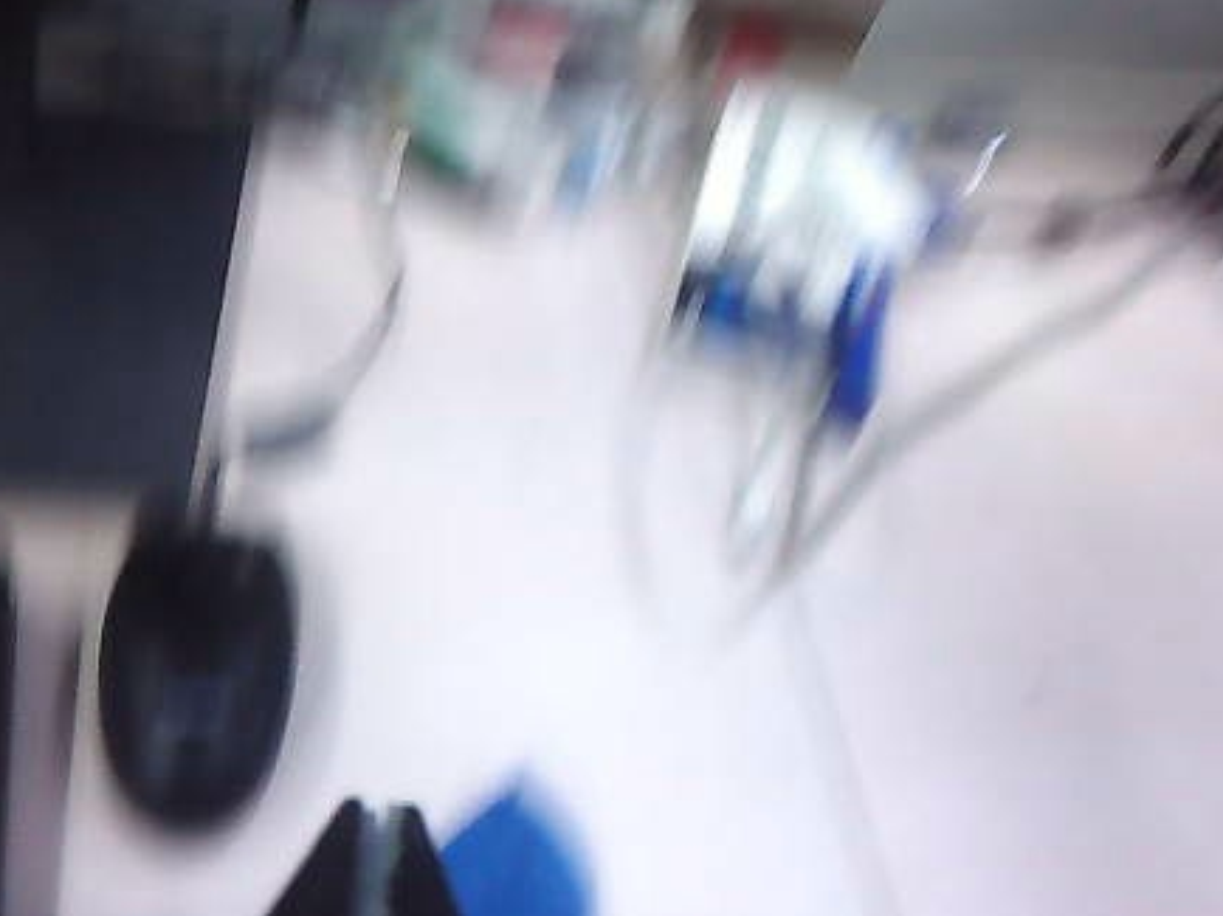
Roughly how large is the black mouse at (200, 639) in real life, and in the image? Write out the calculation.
Actual size ≈ 9.0 cm
Endpoints: (163, 822), (222, 538)
Size in the image = sqrt((222 - 163)^2 + (822 - 538)^2) = 290 px
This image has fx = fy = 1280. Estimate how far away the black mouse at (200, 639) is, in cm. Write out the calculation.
Depth = focal length * actual size / size in the image = 1280 * 9.0 / 290 = 39.7 cm
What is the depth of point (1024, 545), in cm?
55.0
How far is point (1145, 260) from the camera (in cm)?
69.8
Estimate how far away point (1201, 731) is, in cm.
50.9
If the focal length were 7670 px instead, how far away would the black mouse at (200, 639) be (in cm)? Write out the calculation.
Depth = focal length * actual size / size in the image = 7670 * 9.0 / 290 = 238.0 cm
